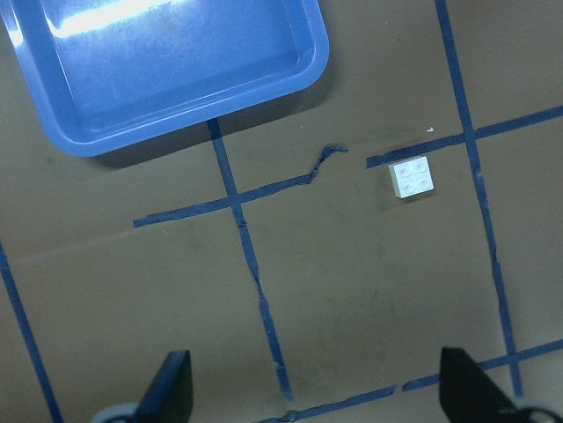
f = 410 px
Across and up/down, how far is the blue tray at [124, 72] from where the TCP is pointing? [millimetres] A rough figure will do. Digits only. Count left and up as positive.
(163, 163)
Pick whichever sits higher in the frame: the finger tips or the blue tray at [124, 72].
the blue tray at [124, 72]
